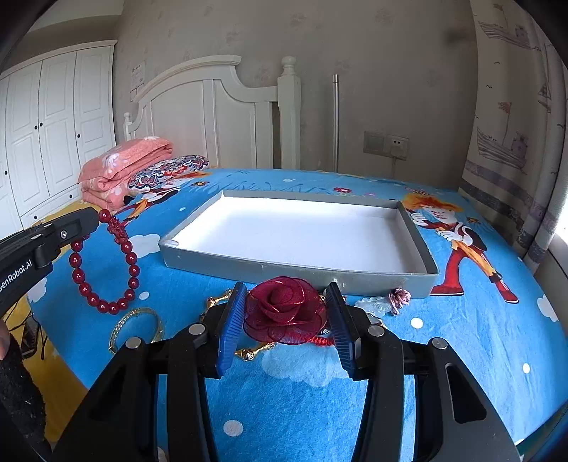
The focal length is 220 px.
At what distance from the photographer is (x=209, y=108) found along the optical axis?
0.923m

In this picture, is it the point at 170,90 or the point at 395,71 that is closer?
the point at 395,71

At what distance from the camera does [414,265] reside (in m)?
0.213

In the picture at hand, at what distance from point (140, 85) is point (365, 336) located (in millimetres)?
1989

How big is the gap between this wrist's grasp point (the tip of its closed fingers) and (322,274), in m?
0.063

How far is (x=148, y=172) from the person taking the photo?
0.739 metres

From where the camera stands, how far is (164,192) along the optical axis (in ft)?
1.495

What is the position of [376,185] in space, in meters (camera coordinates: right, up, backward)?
(0.209, 0.114, -0.467)

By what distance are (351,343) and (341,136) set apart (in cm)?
85.9

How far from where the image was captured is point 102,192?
83.4cm

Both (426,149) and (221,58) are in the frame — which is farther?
(221,58)

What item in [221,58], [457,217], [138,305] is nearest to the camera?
[138,305]

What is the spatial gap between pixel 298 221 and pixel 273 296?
210mm

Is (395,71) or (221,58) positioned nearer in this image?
(395,71)

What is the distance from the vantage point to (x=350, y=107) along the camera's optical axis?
71.3 centimetres

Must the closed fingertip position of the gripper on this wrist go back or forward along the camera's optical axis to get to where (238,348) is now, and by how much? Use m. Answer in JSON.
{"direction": "forward", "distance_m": 0.020}

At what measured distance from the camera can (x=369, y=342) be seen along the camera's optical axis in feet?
0.222

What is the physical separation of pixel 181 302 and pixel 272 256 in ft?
0.369

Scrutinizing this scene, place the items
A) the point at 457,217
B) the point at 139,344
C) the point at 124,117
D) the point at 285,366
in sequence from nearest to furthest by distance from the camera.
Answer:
1. the point at 139,344
2. the point at 285,366
3. the point at 457,217
4. the point at 124,117

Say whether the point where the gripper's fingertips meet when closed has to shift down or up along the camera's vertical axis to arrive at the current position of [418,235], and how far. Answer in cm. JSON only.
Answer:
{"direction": "up", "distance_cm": 3.6}

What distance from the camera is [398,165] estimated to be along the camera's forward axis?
28.92 inches

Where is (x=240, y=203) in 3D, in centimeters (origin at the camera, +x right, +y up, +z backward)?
(-7.4, 5.2, -34.7)

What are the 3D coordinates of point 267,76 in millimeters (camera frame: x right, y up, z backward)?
(-80, 696, -782)

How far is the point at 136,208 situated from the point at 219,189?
0.645ft

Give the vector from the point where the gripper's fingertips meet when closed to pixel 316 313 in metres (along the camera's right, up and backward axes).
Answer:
(0.014, -0.003, 0.026)

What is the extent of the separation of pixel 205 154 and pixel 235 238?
974mm

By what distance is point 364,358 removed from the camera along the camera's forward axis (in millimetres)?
64
